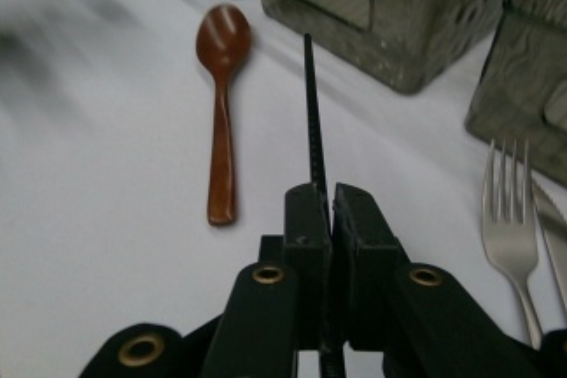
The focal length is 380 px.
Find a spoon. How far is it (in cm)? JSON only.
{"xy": [223, 35], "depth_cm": 26.8}
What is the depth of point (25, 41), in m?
0.337
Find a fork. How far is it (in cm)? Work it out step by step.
Location: (510, 238)
Endpoints: (483, 246), (535, 242)
Size in the image = sqrt((535 - 483)^2 + (246 - 242)^2) = 52 px
Real size ≈ 2.4 cm
Distance from the camera = focal length * real size / size in the image = 380 * 2.4 / 52 = 17.5 cm
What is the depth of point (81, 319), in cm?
18.7
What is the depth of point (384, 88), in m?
0.244
